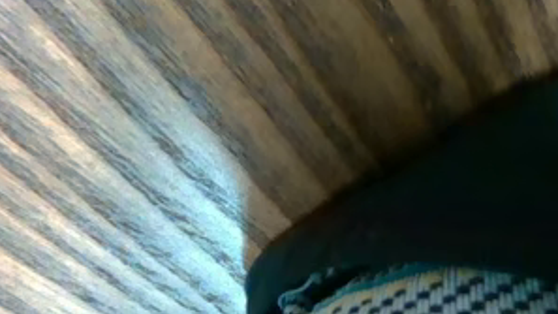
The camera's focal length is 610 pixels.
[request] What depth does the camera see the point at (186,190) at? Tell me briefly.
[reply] Roughly 9.0 centimetres.
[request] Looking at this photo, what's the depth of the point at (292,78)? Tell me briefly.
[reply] 7.7 centimetres or so.
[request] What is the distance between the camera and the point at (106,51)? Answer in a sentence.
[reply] The camera is 7.3 centimetres from the point at (106,51).
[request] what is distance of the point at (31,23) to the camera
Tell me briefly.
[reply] 7.0 centimetres.
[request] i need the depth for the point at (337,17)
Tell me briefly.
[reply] Depth: 7.2 centimetres.
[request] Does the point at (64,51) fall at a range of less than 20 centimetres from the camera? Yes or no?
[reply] Yes
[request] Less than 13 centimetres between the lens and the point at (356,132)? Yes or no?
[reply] Yes
